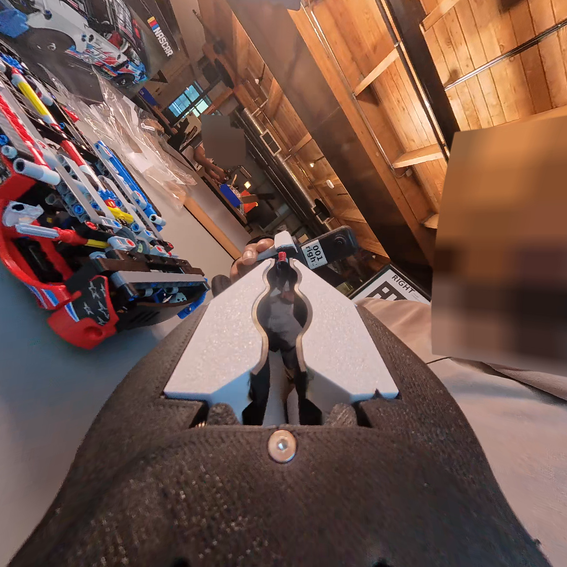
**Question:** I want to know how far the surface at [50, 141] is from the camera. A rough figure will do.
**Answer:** approximately 19 cm

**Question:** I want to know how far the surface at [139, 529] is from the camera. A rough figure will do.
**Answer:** approximately 4 cm

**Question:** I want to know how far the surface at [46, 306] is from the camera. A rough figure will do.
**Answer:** approximately 12 cm

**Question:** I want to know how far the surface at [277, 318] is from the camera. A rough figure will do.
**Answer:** approximately 47 cm

